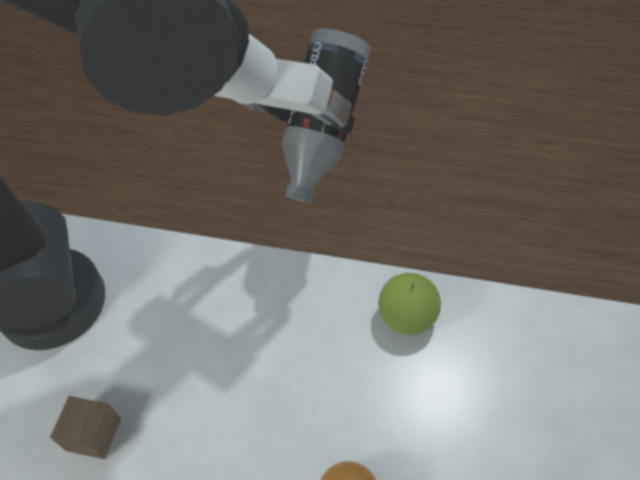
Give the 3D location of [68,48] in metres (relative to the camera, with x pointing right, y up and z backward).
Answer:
(-0.851, 0.648, -2.130)

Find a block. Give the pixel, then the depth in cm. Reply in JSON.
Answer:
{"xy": [86, 427], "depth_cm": 66.9}

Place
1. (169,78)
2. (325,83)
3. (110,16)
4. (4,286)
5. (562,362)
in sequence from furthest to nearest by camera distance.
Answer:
(562,362), (4,286), (325,83), (169,78), (110,16)

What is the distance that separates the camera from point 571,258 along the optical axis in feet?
5.202

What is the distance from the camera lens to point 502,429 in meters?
0.703

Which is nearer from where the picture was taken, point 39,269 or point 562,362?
point 39,269

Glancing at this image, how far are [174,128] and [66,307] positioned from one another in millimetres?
1239

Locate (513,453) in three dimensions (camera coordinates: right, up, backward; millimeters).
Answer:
(211, -233, -687)

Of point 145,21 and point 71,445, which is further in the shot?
point 71,445

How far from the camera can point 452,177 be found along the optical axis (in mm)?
1751

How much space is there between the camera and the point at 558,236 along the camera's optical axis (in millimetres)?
1626

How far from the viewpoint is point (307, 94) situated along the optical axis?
54.5 cm

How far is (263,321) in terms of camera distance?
790 mm

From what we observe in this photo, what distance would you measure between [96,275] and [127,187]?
3.339 feet

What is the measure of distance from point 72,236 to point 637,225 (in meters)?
1.398

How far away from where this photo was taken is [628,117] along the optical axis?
1.867 m

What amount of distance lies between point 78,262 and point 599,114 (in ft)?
5.307

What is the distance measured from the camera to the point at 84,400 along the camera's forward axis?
2.251 feet
